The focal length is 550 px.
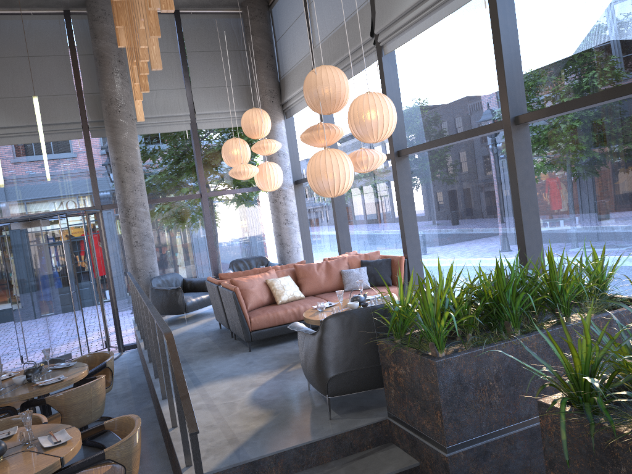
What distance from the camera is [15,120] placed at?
8898 mm

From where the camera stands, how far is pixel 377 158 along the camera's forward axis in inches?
217

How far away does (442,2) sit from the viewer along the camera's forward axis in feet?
17.8

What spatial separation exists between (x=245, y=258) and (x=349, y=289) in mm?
3823

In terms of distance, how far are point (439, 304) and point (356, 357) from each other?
922 mm

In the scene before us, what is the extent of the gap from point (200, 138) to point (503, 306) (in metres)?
7.95

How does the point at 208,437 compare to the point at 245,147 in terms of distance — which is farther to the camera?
the point at 245,147

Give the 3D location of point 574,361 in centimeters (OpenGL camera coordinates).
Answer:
(105, -50, -222)

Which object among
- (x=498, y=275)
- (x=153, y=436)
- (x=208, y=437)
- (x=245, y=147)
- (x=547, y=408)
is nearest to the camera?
(x=547, y=408)

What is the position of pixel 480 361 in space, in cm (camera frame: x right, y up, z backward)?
(96, -73, -319)

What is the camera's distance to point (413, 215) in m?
6.83

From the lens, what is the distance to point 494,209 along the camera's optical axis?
547 centimetres

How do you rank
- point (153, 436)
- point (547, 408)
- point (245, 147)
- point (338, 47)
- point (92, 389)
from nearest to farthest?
point (547, 408), point (92, 389), point (153, 436), point (338, 47), point (245, 147)

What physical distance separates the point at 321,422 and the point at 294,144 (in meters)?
7.23

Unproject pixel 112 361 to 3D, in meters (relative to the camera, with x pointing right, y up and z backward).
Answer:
(-2.20, -1.34, -5.91)

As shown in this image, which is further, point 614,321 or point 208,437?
point 208,437

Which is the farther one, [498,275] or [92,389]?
[92,389]

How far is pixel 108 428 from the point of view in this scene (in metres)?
3.92

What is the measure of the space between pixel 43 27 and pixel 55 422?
6.96 m

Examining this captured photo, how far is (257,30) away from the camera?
388 inches

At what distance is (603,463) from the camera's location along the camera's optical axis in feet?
6.79

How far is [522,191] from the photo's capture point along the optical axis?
15.9ft

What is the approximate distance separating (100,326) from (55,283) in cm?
137
